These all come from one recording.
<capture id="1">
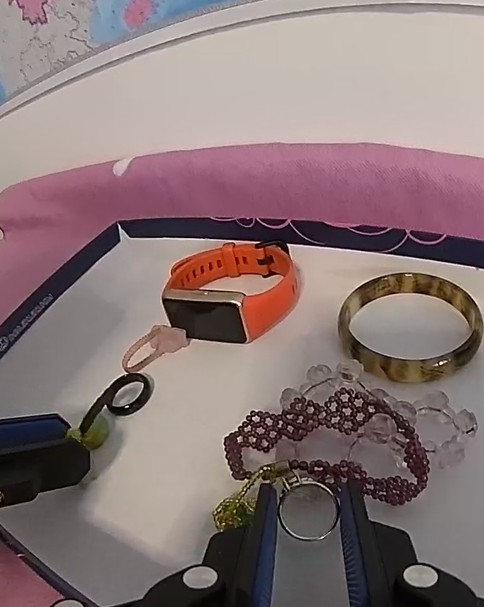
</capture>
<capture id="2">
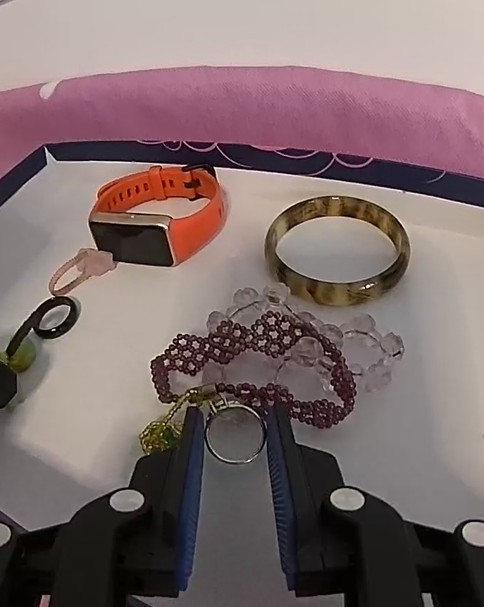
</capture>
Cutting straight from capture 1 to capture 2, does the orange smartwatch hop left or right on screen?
left
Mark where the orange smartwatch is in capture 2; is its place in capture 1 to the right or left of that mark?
right
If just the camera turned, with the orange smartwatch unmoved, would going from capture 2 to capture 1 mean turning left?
yes
